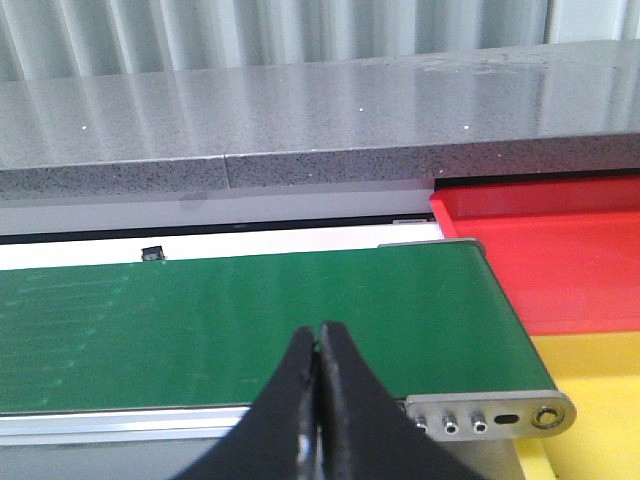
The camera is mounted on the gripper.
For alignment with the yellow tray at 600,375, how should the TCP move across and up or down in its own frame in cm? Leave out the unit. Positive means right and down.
18.4, 13.6

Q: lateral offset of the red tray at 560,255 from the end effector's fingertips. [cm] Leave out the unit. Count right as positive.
22.6

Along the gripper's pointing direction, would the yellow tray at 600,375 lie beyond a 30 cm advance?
No

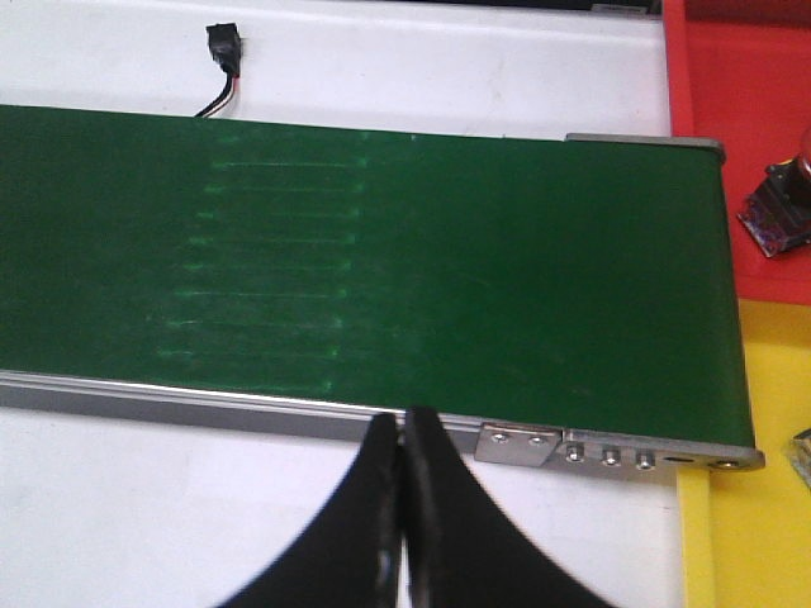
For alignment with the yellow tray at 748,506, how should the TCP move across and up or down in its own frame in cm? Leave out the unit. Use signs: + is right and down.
16.4, 13.5

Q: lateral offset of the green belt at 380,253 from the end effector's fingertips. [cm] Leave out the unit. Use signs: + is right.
-1.4

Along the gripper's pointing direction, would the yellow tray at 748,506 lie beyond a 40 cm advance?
No

